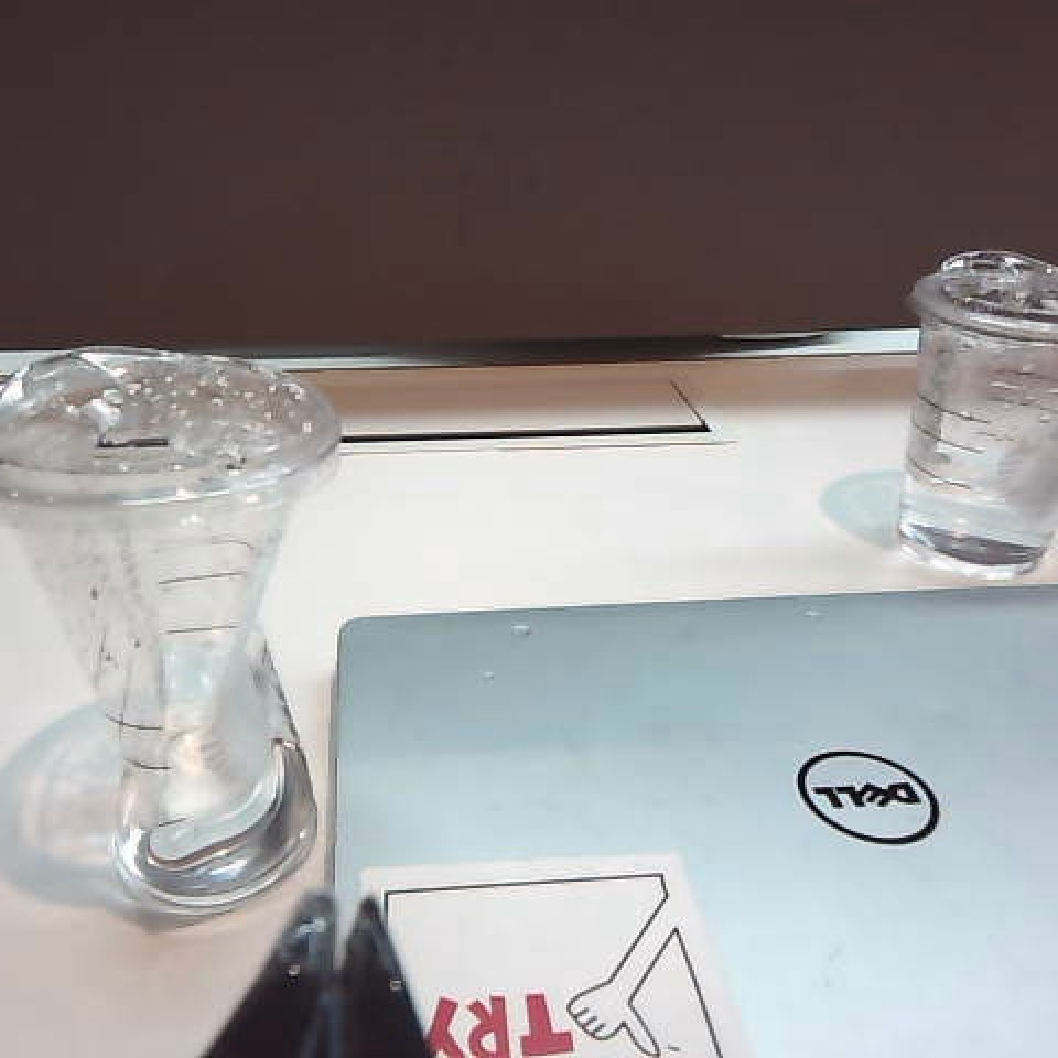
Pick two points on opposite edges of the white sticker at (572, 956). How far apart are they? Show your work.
Physical size ≈ 8.1 cm
Edges: (397, 956), (710, 956)
Size in the image = 710 − 397 = 313 px
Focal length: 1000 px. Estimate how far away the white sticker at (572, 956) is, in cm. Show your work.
Depth = focal length × physical size / size in the image = 1000 × 8.1 / 313 = 25.9 cm
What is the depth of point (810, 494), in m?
0.544
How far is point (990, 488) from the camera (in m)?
0.447
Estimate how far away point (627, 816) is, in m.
0.304
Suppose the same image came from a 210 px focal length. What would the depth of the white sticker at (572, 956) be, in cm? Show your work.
Depth = focal length × physical size / size in the image = 210 × 8.1 / 313 = 5.4 cm
